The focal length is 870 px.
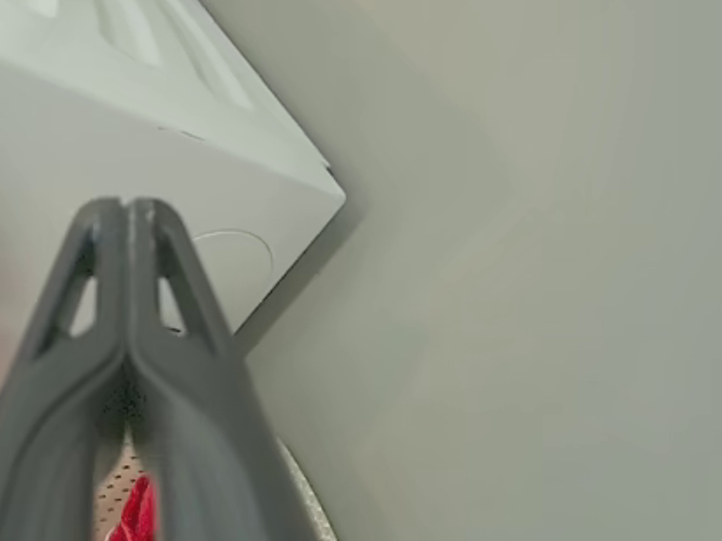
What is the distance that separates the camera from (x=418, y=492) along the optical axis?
1.899ft

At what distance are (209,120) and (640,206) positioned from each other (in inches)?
9.94

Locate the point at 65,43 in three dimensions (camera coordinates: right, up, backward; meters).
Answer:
(-0.171, 0.136, -0.484)

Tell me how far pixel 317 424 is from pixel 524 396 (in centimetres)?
15.8

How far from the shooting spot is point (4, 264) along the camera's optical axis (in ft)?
1.593

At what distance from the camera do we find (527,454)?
21.41 inches

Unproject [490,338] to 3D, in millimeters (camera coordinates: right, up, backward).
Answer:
(75, -40, -585)

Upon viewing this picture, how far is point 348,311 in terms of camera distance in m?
0.666

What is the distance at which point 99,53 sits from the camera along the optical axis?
1.666 ft

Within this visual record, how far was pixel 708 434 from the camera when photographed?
0.488m

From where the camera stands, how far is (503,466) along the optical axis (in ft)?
1.808

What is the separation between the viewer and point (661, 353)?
51.7 centimetres

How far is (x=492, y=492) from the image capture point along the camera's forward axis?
1.794 feet

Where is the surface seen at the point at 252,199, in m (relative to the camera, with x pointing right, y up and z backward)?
(-0.067, 0.046, -0.546)
